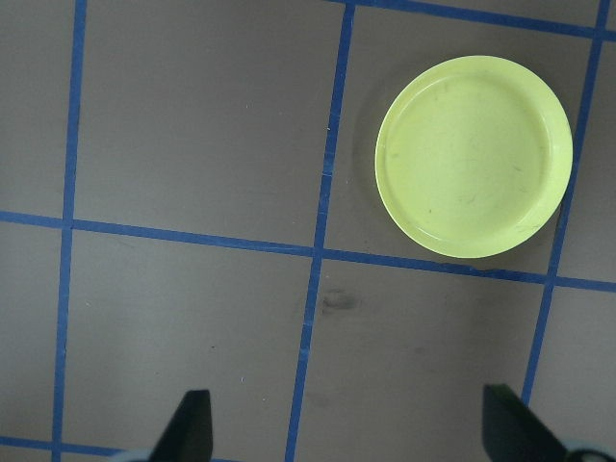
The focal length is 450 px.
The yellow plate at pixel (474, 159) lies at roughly 431 millimetres from the camera.
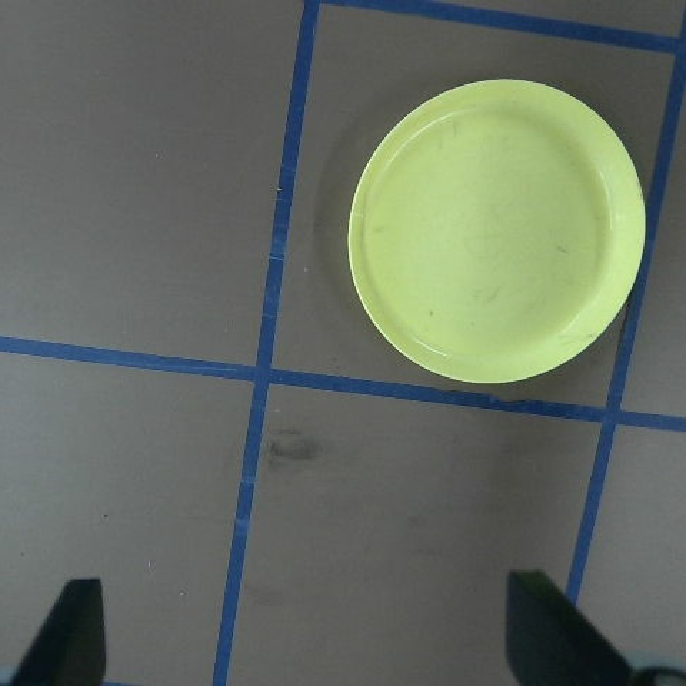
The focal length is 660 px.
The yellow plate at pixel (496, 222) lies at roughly 425 millimetres from the camera.
